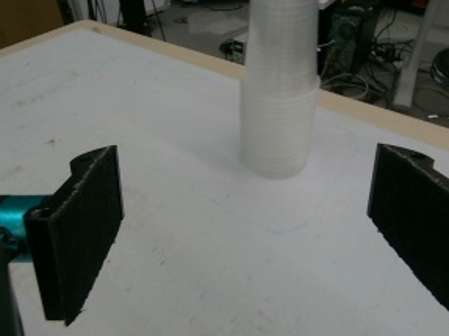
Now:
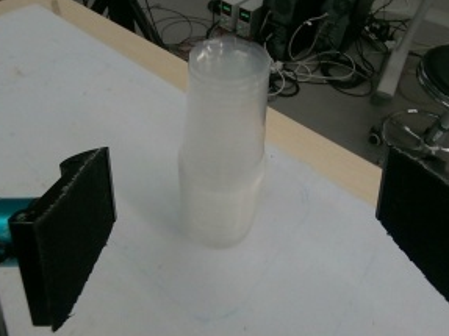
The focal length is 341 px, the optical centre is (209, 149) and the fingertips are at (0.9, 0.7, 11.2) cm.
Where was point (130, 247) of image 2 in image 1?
[197, 184]
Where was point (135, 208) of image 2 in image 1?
[196, 156]
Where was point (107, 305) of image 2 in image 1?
[183, 227]
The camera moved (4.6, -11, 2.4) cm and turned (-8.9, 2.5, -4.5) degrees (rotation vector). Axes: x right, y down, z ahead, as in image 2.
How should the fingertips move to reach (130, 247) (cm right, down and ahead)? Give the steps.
Same point in image 1: (197, 184)
Lens distortion: small
Without the rotation = (197, 184) rotated by (8.9, -2.5, 4.5) degrees = (181, 129)
Shift in y = 129 − 247 = -118 px
Pixels from centre = 129 − 149 = -20 px
Depth = (focal length × move down − pixels from centre × move ahead) ÷ shift = (341 × (-11) − (-20) × 2.4) ÷ (-118) = (-3751 − (-48)) ÷ (-118) = -3703 ÷ (-118) = 31.4 cm
Right of the camera = (x − centre x) × depth ÷ focal length = (130 − 209) × 31.4 ÷ 341 = -7.3 cm
Down from the camera = (y − centre y) × depth ÷ focal length = (247 − 149) × 31.4 ÷ 341 = 9.0 cm
From the fingertips = (right, down, depth) − fingertips = (-7.3, 9.0, 31.4) − (0.9, 0.7, 11.2) = (-8.2, 8.3, 20.2) cm
Between the fingers? no
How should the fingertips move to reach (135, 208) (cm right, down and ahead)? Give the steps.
Same point in image 1: (196, 156)
Lens distortion: small
Without the rotation = (196, 156) rotated by (8.9, -2.5, 4.5) degrees = (182, 101)
Shift in y = 101 − 208 = -107 px
Pixels from centre = 101 − 149 = -48 px
Depth = (focal length × move down − pixels from centre × move ahead) ÷ shift = (341 × (-11) − (-48) × 2.4) ÷ (-107) = (-3751 − (-115.2)) ÷ (-107) = -3635.8 ÷ (-107) = 34.0 cm
Right of the camera = (x − centre x) × depth ÷ focal length = (135 − 209) × 34.0 ÷ 341 = -7.4 cm
Down from the camera = (y − centre y) × depth ÷ focal length = (208 − 149) × 34.0 ÷ 341 = 5.9 cm
From the fingertips = (right, down, depth) − fingertips = (-7.4, 5.9, 34.0) − (0.9, 0.7, 11.2) = (-8.3, 5.2, 22.8) cm
Between the fingers? no
